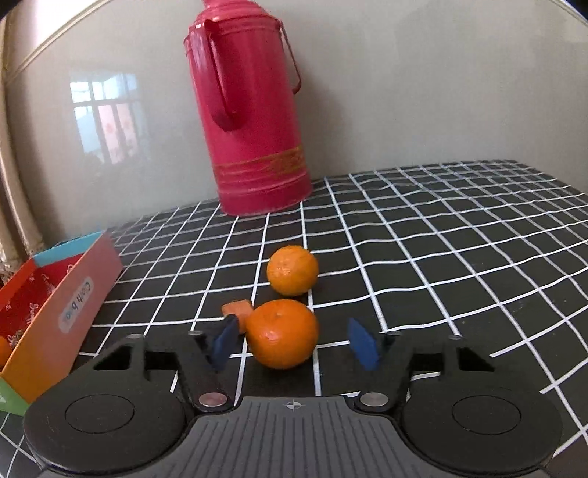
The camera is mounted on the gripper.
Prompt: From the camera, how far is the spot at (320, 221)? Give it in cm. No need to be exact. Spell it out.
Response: Thirty-two centimetres.

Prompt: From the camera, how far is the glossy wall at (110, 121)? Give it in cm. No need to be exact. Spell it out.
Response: Forty-three centimetres.

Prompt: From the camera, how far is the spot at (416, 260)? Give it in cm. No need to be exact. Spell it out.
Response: Twenty-two centimetres.

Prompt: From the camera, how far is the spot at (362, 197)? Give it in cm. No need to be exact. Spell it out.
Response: Thirty-seven centimetres.

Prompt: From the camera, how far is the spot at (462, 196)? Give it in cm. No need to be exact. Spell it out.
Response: Thirty-two centimetres.

